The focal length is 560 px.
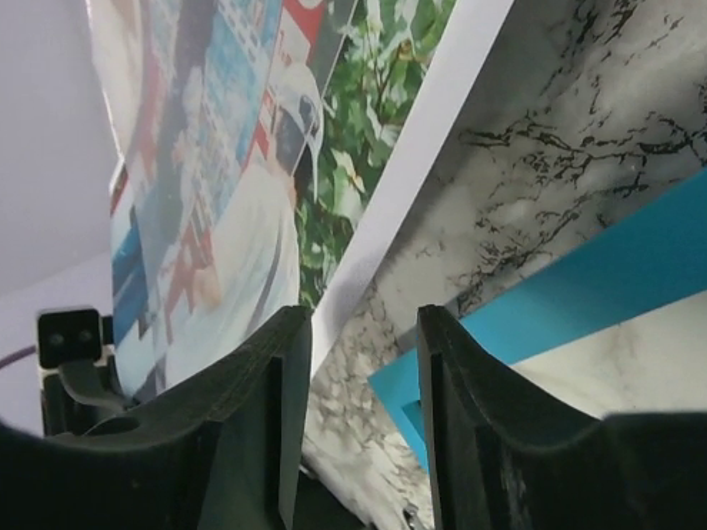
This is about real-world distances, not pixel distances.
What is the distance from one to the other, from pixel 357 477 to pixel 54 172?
21.04 inches

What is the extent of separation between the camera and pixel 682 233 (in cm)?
10.1

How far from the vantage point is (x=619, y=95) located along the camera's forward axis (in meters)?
0.120

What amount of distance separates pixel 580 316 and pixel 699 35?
0.066 m

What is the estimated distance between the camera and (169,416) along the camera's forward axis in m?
0.078

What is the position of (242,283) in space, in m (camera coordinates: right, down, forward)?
(-0.042, 0.007, 0.217)

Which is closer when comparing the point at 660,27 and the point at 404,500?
the point at 660,27

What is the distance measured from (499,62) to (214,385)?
4.26 inches

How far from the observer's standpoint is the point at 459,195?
0.185 metres

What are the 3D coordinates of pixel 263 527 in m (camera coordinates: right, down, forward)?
(-0.015, 0.044, 0.096)

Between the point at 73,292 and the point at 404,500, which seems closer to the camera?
the point at 404,500

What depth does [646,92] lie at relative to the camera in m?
0.114

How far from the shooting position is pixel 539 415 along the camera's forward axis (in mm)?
74

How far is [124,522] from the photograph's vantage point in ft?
0.181

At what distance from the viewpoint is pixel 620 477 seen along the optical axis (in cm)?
3.3

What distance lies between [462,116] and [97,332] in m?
0.354

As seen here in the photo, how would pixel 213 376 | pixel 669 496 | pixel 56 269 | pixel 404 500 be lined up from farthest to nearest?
1. pixel 56 269
2. pixel 404 500
3. pixel 213 376
4. pixel 669 496

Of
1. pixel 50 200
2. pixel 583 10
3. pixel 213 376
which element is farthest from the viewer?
pixel 50 200

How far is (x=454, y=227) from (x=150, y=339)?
189mm

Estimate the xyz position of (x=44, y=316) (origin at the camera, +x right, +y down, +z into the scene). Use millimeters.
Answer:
(-221, 36, 415)

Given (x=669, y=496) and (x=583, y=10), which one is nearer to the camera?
(x=669, y=496)

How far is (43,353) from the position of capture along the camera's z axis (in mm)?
404
